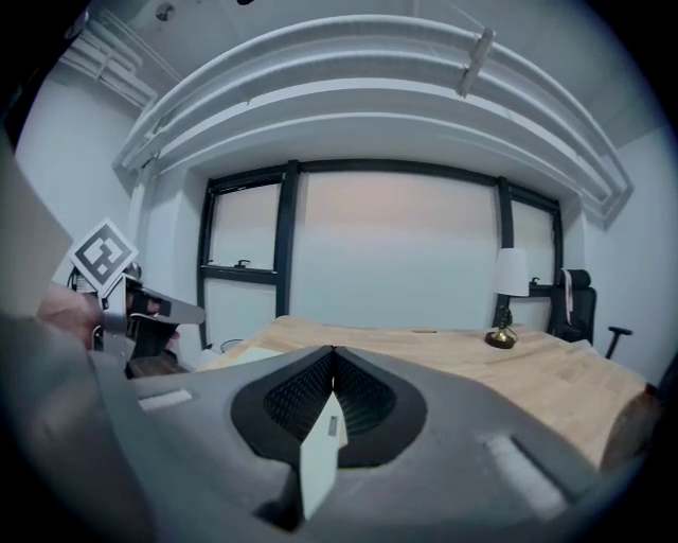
**Which of the spot at (355, 189) and the spot at (315, 322) is at the greater distance from the camera? Answer in a sentence.**
My answer is the spot at (355, 189).

**I'd like to know the distance between the spot at (241, 233) and the spot at (315, 322). Tell me briefly.**
Close to 1.002 m.

**Is distance camera to the spot at (338, 186) smaller than 2.1 m? Write 1 for yes and 0 for no.**
1

**Who is nearer to the camera, the spot at (271, 337) or the spot at (327, 314)? Tell me briefly.**
Going with the spot at (271, 337).

